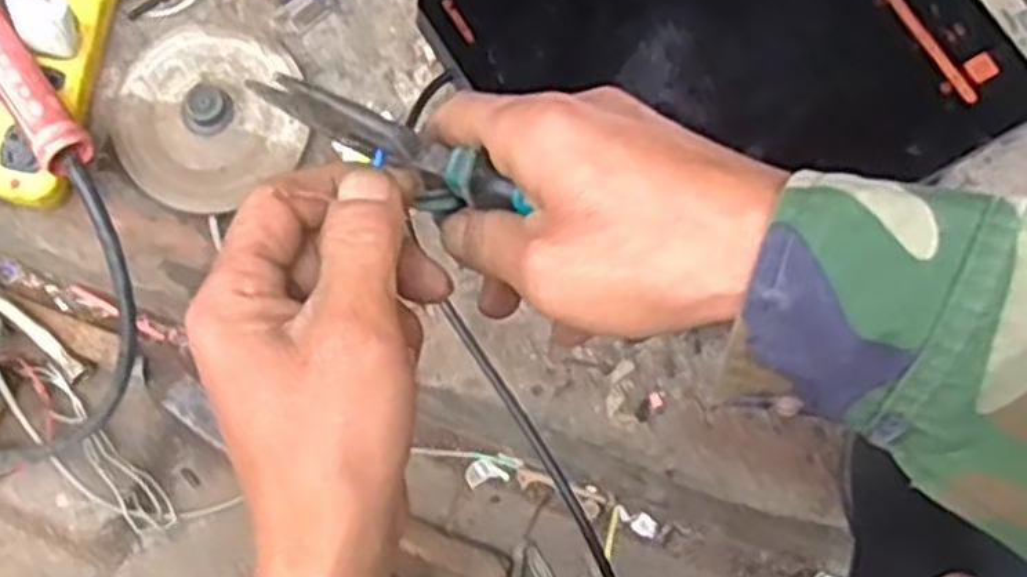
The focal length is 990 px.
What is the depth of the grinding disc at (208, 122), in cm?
72.8
